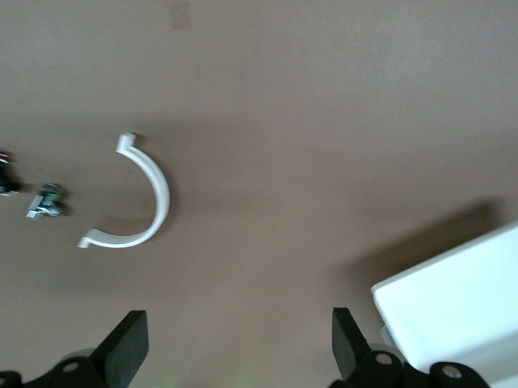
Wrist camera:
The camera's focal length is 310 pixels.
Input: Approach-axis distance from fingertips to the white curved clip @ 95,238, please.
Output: Looks like 12.0 inches.
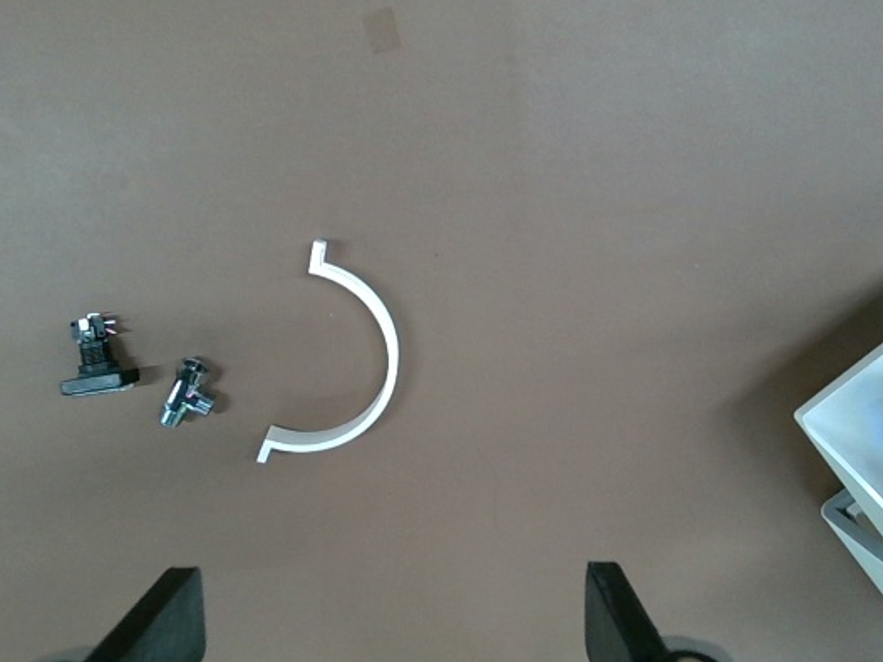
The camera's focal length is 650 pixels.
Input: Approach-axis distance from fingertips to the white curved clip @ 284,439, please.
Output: Looks like 14.8 inches.
